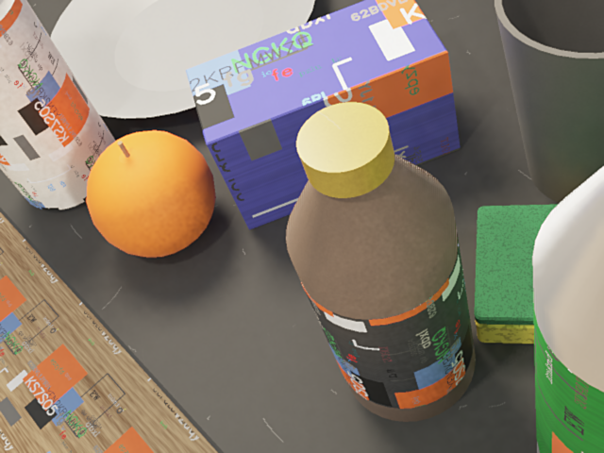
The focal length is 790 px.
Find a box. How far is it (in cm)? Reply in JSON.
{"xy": [314, 76], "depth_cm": 39.7}
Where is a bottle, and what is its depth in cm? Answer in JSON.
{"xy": [381, 266], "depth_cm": 26.6}
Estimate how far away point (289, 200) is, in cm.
43.5
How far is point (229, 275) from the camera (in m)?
0.429
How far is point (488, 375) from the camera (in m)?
0.360
